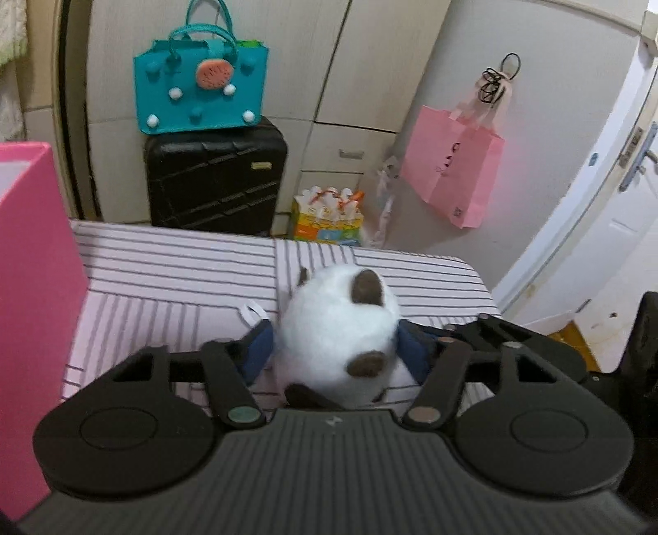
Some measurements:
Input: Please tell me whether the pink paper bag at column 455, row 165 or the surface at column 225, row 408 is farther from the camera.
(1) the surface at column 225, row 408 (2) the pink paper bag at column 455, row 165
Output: 2
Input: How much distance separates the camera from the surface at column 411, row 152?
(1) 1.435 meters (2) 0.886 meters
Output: 2
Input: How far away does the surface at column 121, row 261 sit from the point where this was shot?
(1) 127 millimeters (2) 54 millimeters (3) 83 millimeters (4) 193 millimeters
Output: 4
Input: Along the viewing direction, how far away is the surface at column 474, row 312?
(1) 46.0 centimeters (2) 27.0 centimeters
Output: 2
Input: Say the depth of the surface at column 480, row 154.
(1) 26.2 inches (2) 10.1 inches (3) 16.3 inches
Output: 1
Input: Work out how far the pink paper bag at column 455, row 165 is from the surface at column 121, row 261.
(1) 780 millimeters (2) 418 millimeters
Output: 1
